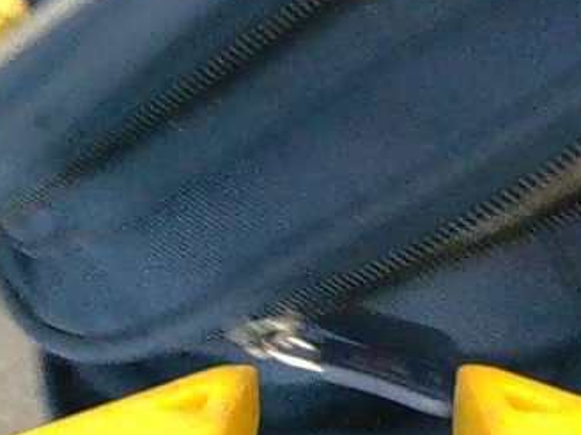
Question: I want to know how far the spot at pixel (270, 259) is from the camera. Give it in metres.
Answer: 0.135 m

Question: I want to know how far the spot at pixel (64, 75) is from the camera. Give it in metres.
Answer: 0.143 m

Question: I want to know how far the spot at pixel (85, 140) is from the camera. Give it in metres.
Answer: 0.144 m

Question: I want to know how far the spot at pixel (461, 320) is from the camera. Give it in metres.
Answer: 0.154 m

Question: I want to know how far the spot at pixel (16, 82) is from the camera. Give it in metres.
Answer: 0.150 m

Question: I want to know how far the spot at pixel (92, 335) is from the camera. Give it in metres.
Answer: 0.165 m

